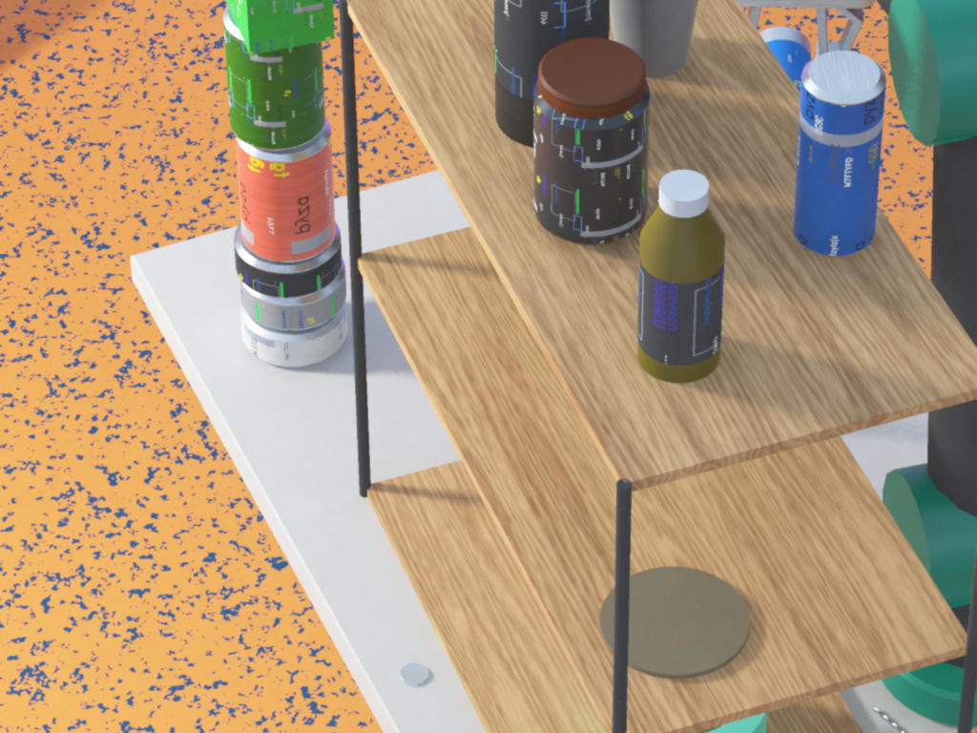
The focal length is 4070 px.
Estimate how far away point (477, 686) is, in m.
2.997
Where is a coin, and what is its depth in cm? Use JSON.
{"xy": [414, 674], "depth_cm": 301.6}
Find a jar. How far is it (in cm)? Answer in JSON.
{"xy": [591, 141], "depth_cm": 257.5}
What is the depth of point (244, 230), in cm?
320.2
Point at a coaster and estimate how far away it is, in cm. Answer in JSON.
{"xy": [679, 622], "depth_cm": 271.1}
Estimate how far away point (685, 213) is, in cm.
246.3
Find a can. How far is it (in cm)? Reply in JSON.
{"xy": [287, 198], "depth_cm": 315.3}
